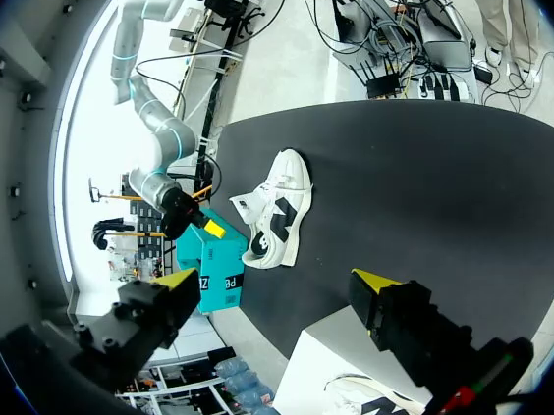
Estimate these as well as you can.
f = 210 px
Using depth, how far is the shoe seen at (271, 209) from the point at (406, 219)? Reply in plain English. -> I get 27.2 centimetres.
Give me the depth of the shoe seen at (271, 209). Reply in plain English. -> It's about 44.6 centimetres away.
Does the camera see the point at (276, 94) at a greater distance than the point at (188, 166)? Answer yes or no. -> No
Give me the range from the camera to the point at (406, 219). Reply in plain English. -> Roughly 29.4 centimetres from the viewpoint.
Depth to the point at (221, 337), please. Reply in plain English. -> 277.6 centimetres from the camera.
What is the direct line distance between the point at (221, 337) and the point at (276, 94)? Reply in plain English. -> Best guess: 346.8 centimetres.
